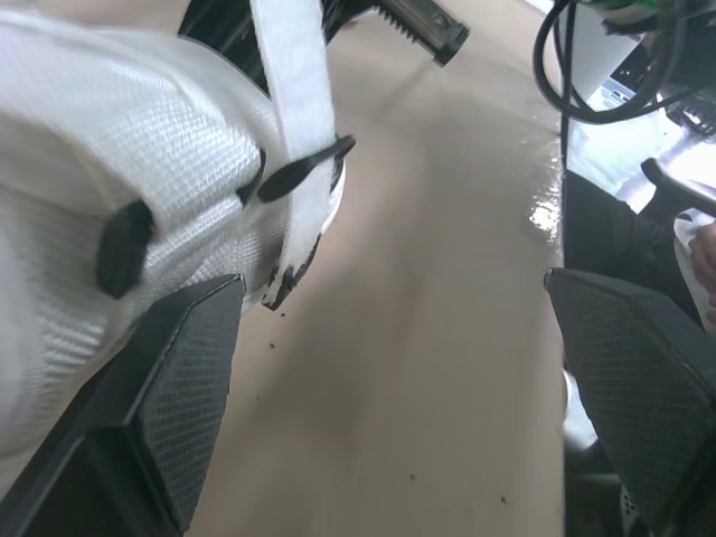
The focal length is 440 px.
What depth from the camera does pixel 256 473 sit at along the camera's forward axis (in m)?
0.10

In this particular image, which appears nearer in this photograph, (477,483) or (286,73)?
(286,73)

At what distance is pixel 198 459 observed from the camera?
0.239 feet

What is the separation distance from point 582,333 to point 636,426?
0.069ft

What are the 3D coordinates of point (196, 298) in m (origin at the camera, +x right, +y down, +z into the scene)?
(-0.029, 0.005, 0.077)

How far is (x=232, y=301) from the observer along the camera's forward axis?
0.302 ft

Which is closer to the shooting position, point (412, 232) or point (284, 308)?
point (284, 308)

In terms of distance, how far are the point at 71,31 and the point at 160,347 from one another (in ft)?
0.18

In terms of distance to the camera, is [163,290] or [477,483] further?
[477,483]

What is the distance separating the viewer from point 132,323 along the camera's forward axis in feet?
0.25

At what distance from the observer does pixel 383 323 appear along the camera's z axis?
0.15 metres

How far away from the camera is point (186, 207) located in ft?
0.23

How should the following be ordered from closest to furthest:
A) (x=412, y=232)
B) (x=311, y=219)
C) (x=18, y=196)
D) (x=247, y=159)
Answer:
(x=18, y=196) < (x=247, y=159) < (x=311, y=219) < (x=412, y=232)

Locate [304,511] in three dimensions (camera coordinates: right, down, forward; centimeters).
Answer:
(-1.3, 5.8, 10.3)

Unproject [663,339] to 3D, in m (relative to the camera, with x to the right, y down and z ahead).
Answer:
(0.045, 0.011, 0.065)

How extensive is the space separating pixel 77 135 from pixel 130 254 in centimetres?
1.8

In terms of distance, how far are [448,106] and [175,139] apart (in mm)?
238

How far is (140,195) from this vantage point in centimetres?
6.2

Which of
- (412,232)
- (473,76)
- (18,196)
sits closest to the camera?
(18,196)

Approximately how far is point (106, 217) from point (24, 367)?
0.03 meters

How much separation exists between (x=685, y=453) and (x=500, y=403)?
0.09m

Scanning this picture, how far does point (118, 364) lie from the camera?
0.06 m

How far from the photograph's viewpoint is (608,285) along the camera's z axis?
81 mm
